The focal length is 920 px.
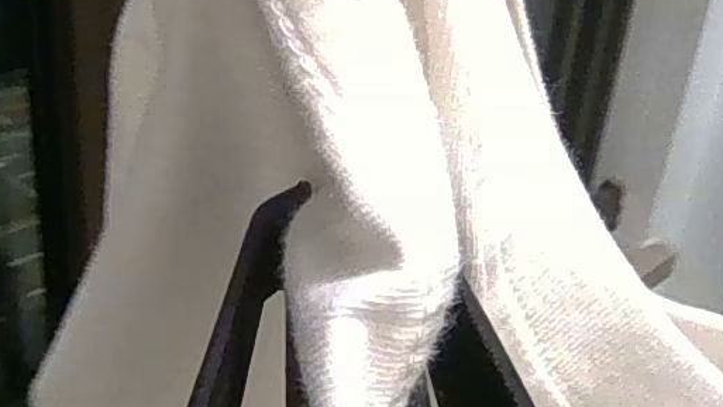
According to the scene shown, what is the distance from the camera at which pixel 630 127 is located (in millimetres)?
1218

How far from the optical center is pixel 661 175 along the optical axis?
1245 mm

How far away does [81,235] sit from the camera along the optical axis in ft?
2.268

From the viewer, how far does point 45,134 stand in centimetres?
66.2

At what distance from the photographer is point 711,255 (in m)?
1.263

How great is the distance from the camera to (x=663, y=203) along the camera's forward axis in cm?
126.3

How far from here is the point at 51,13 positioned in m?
0.625

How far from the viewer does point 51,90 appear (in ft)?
2.128
